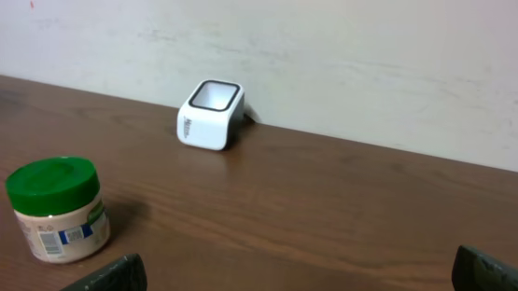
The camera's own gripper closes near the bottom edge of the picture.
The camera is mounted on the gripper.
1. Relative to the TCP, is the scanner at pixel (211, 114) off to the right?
no
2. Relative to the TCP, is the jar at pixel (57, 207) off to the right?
no
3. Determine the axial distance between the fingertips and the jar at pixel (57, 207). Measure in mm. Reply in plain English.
In the gripper's forward direction, the gap from the tips to the jar at pixel (57, 207) measures 144 millimetres.
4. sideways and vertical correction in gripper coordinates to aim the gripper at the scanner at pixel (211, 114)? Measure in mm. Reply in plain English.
The sideways and vertical offset from the gripper's axis to the scanner at pixel (211, 114) is 138 millimetres left and 54 millimetres down.
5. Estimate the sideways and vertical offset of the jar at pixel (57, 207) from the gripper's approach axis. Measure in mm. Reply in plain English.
In the gripper's frame, pointing the fingers straight at the jar at pixel (57, 207) calls for a shift of 203 millimetres left and 67 millimetres down.
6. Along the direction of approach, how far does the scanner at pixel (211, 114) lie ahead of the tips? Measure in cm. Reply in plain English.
Ignoring sideways offset, the scanner at pixel (211, 114) is ahead of the fingertips along the gripper's pointing direction by 40.6 centimetres.
